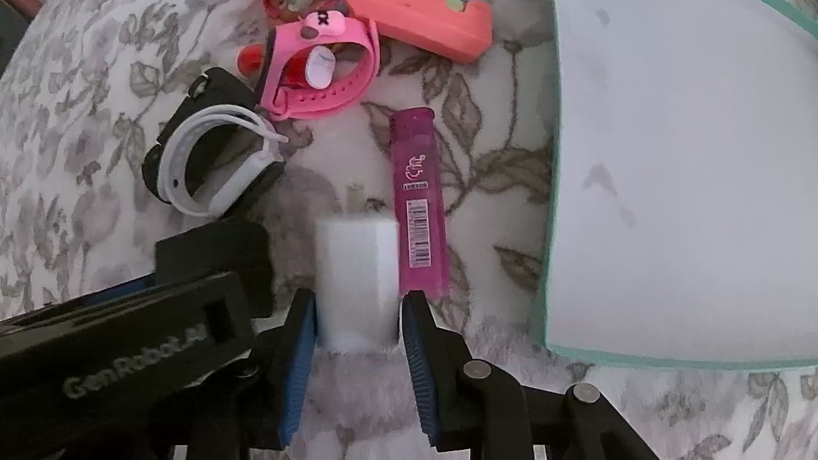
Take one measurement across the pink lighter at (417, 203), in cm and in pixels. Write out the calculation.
Real size ≈ 1.9 cm
Endpoints: (394, 205), (442, 202)
Apparent size = √((442 - 394)² + (205 - 202)²) = 48 px
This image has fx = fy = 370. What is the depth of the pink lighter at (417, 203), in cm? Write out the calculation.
Distance = focal length · real size / apparent size = 370 · 1.9 / 48 = 14.6 cm
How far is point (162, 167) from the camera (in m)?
0.152
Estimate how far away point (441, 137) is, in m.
0.159
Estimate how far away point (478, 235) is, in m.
0.144
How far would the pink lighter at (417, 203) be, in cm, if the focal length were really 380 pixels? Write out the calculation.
Distance = focal length · real size / apparent size = 380 · 1.9 / 48 = 15.0 cm
